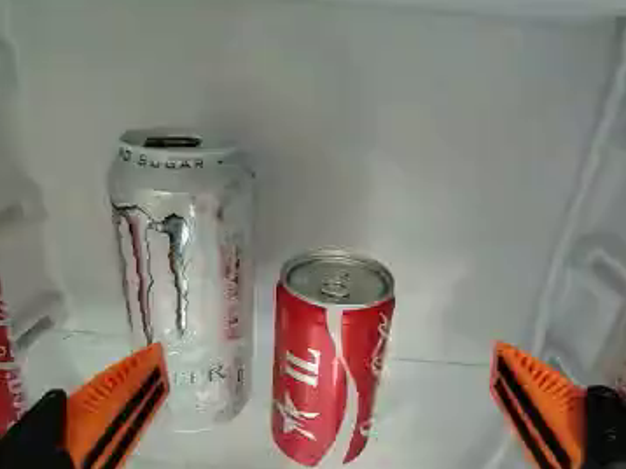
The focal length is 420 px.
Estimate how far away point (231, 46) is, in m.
0.241
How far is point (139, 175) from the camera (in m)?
0.171
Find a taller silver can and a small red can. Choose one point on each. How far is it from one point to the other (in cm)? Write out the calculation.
Taller silver can: pixel (182, 280), depth ≈ 18.7 cm
Small red can: pixel (334, 359), depth ≈ 18.7 cm
Gap in the image plane ≈ 7.7 cm
Depth gap = 18.7 - 18.7 = 0.0 cm
Distance = √(gap in the image plane² + depth gap²) = √(7.7² + 0.0²) = 7.7 cm
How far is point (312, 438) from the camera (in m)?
0.207
